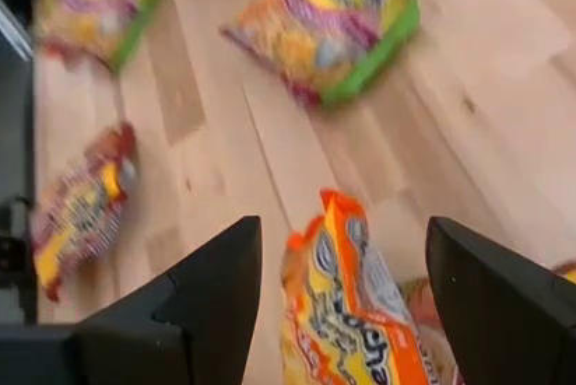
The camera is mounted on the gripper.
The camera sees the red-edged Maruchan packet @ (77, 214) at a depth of 39.3 cm.
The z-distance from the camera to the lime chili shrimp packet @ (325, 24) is 33.8 cm.
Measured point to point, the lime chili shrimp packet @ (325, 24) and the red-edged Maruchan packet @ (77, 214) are 26.7 cm apart.
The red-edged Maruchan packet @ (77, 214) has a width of 12.6 cm.
